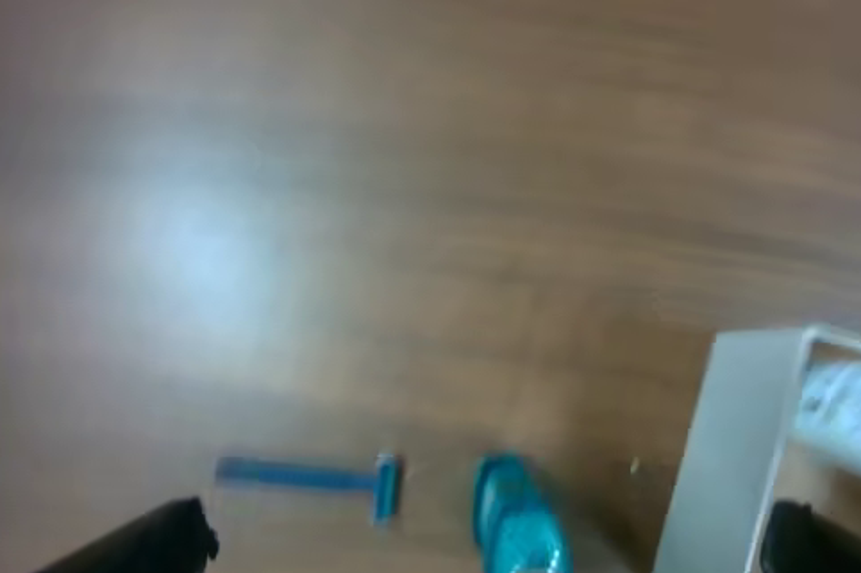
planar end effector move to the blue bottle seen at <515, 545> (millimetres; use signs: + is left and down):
[-12, +126]
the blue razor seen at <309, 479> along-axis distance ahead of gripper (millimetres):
225
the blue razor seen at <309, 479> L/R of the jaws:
left
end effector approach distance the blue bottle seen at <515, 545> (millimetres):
113
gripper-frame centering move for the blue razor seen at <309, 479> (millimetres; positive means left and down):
[+117, +187]
